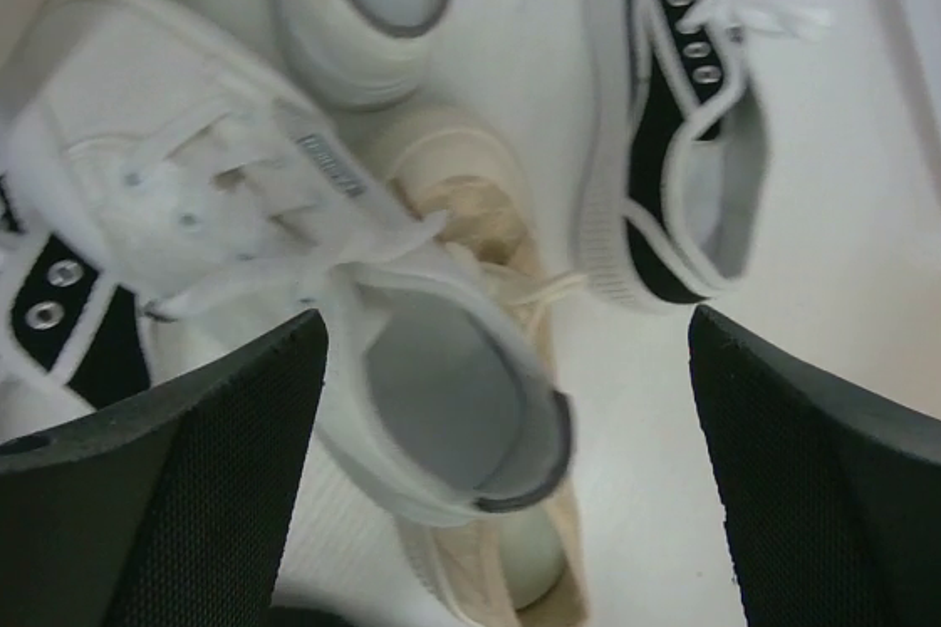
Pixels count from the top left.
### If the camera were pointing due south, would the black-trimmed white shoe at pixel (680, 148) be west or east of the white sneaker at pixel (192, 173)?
west

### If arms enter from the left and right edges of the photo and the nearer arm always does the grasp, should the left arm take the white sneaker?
yes

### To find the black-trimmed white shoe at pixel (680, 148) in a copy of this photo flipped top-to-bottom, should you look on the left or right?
right

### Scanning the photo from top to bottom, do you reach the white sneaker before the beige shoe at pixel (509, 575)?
yes

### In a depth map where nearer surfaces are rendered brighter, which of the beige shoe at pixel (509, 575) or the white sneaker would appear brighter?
the white sneaker

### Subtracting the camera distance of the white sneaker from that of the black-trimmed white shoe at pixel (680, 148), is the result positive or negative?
positive

